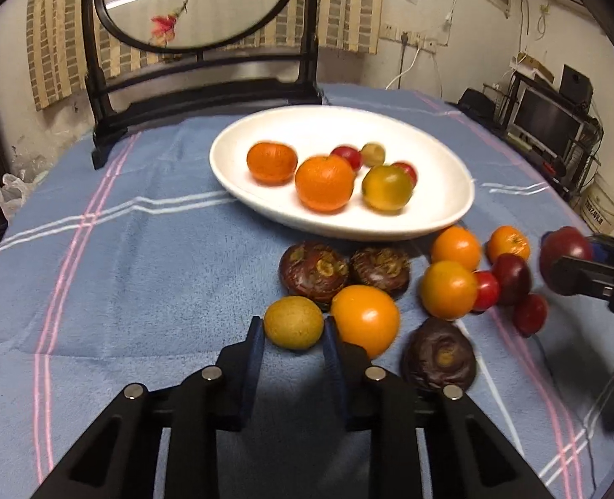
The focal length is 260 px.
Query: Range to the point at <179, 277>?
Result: 6.0 inches
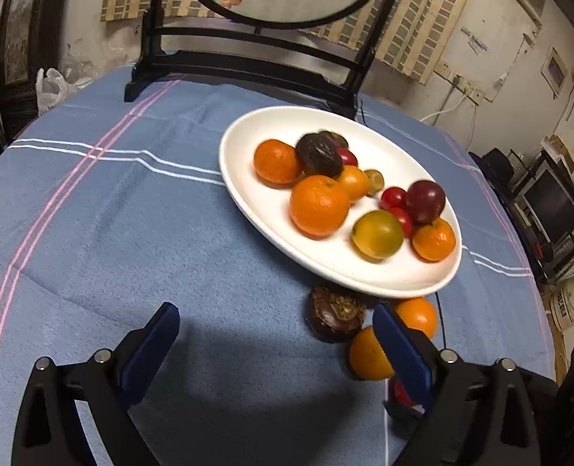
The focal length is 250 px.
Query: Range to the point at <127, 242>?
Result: 5.6 inches
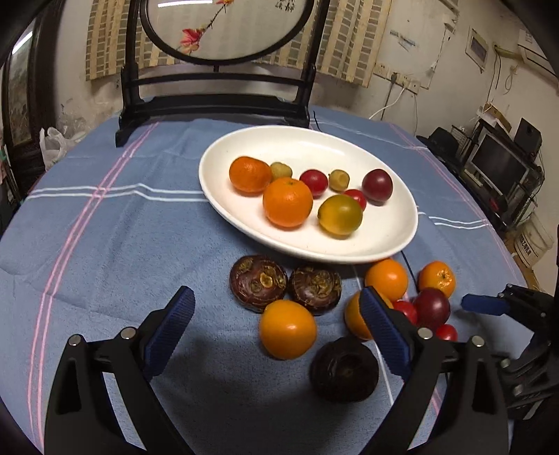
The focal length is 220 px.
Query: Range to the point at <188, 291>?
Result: 4.1 inches
